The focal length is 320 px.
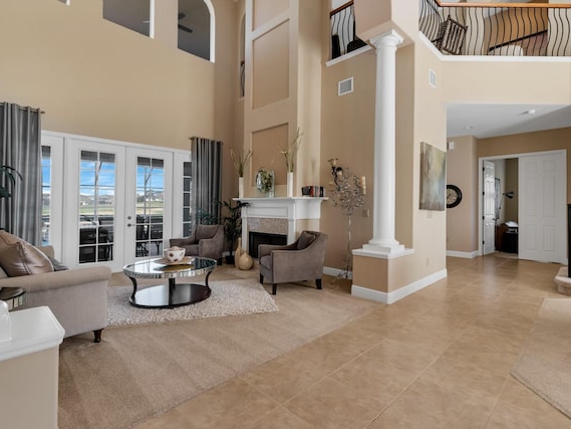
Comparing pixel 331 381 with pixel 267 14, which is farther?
pixel 267 14

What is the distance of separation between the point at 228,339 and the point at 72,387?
118 cm

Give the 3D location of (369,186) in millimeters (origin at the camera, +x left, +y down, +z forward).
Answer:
(-1359, -450, 5187)

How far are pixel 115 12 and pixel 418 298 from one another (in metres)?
7.71

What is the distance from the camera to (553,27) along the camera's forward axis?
232 inches

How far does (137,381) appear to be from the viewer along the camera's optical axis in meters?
2.27

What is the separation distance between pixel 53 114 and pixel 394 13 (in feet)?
17.2

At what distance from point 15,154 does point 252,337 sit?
4.42 m

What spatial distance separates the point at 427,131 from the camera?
4.93 metres

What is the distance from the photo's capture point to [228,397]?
2.07m

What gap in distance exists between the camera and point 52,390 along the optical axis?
137 cm

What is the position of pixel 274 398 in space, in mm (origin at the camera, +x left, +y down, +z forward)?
(67, 1161, 2055)

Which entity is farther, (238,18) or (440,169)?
(238,18)

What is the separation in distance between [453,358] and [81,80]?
646 centimetres

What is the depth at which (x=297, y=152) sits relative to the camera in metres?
5.58

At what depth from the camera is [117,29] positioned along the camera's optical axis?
229 inches

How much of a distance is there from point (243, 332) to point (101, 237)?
13.1ft

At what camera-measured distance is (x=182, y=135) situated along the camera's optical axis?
675 cm

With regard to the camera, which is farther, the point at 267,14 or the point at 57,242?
the point at 267,14

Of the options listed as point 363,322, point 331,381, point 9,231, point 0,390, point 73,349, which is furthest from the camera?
point 9,231

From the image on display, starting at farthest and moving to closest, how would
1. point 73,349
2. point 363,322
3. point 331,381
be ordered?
1. point 363,322
2. point 73,349
3. point 331,381

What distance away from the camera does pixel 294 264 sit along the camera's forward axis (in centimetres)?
451

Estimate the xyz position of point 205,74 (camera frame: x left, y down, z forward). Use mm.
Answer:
(1732, -3021, 7088)
